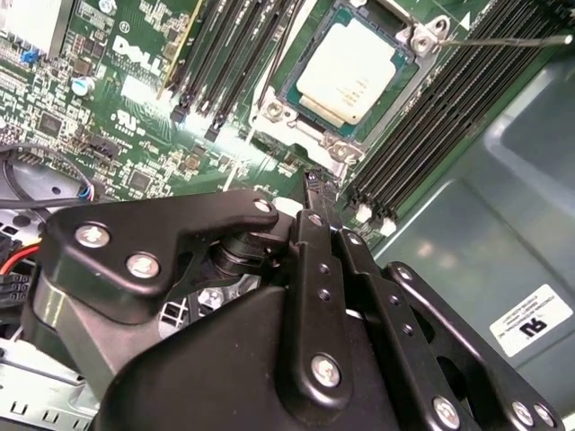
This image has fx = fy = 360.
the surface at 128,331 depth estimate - 7 centimetres
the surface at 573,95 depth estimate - 18 centimetres
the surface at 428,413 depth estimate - 6 centimetres
